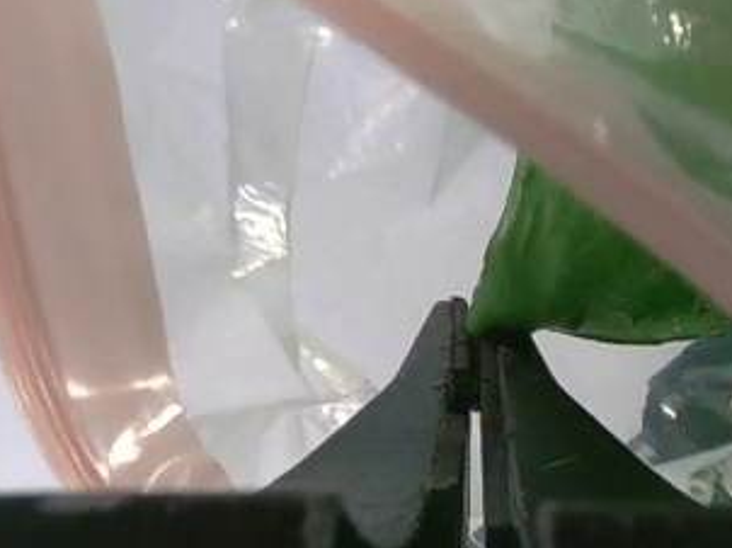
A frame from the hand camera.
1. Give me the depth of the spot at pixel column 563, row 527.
Estimated at 0.036 meters.
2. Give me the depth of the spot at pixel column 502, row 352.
Estimated at 0.115 meters.
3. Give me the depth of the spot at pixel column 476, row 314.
Estimated at 0.129 meters.
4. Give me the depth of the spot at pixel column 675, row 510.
Estimated at 0.033 meters.
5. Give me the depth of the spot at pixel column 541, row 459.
Estimated at 0.080 meters.
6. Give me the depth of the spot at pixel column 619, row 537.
Estimated at 0.033 meters.
